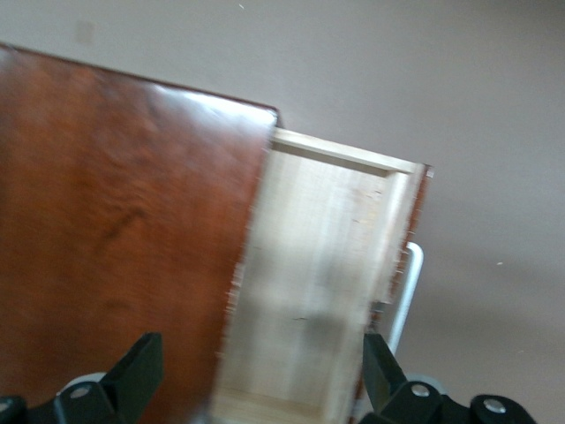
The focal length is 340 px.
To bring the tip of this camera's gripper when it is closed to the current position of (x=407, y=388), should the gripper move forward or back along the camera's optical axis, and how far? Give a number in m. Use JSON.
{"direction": "back", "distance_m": 0.058}

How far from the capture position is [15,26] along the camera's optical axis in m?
0.49

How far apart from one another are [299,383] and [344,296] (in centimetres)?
12.4

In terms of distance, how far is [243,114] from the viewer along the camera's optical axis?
0.964 ft

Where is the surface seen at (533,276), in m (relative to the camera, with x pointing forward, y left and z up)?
(0.511, -0.374, -0.092)

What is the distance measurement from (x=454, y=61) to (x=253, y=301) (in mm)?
428

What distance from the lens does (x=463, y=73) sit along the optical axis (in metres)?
0.48

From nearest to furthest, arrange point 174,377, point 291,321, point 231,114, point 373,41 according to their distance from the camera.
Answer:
point 231,114, point 174,377, point 291,321, point 373,41

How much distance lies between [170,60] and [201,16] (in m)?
0.08

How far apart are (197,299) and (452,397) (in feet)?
1.53

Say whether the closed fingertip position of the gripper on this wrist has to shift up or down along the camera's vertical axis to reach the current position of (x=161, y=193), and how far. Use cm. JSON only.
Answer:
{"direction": "up", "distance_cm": 8.2}

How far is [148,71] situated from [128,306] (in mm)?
348

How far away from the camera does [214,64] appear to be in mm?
489

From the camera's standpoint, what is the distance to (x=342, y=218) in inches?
15.45

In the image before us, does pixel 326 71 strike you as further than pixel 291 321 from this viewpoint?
Yes

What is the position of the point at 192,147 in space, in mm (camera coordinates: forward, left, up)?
(298, 81, 59)

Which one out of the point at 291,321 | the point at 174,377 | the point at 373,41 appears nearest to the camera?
the point at 174,377

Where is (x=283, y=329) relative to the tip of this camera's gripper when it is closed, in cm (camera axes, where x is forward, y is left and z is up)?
(24.5, -0.9, -7.4)

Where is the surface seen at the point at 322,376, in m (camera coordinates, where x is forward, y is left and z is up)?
(0.417, -0.046, -0.197)

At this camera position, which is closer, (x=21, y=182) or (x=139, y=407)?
(x=139, y=407)

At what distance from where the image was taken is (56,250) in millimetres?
313

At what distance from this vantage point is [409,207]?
13.12 inches

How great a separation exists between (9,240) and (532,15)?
68.4 cm

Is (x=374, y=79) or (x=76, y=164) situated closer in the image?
(x=76, y=164)

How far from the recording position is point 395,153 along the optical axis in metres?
0.50

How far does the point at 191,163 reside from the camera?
299 mm

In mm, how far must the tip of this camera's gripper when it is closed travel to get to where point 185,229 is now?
170
